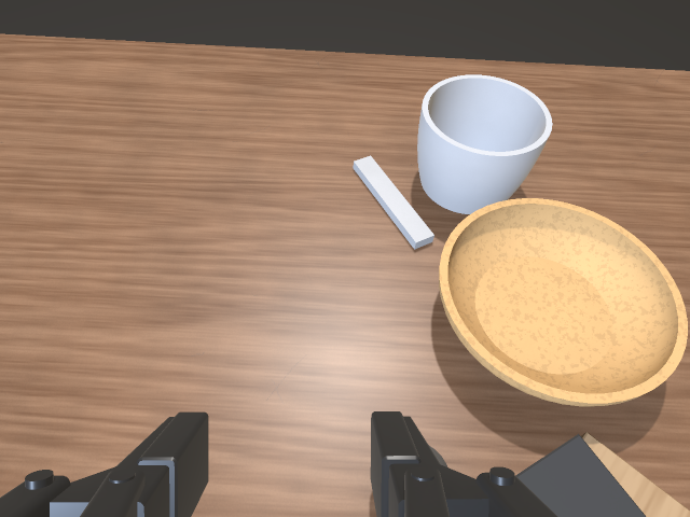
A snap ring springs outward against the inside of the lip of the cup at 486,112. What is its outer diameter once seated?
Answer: Roughly 0.07 m
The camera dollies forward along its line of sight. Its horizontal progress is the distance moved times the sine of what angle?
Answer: Roughly 37 deg
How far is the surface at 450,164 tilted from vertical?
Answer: Roughly 3 deg
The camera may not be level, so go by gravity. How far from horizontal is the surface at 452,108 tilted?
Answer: Roughly 85 deg
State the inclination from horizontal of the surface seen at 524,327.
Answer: Roughly 0 deg
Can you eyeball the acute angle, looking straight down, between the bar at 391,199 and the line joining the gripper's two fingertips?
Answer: Roughly 63 deg
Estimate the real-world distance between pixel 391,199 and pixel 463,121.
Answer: Roughly 0.08 m
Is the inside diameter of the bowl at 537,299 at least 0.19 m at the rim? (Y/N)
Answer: N
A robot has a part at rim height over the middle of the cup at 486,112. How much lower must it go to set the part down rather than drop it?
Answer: Roughly 0.06 m
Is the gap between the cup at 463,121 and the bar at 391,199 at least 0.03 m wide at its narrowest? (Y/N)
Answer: N
